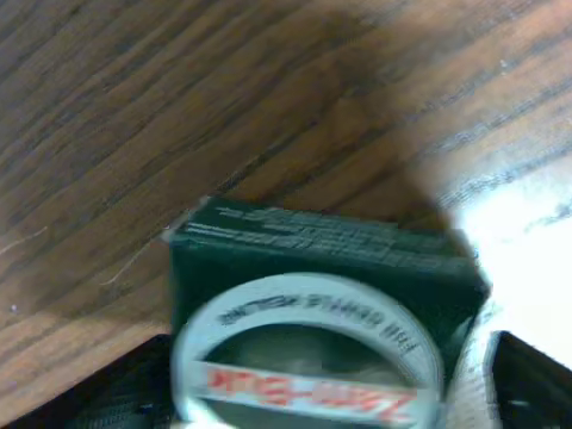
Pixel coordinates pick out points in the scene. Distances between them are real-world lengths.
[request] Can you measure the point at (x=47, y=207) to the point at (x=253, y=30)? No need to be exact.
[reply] ~0.07 m
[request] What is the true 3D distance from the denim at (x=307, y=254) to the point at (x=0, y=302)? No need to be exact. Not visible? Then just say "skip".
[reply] skip
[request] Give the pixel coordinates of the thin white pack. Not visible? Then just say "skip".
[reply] skip
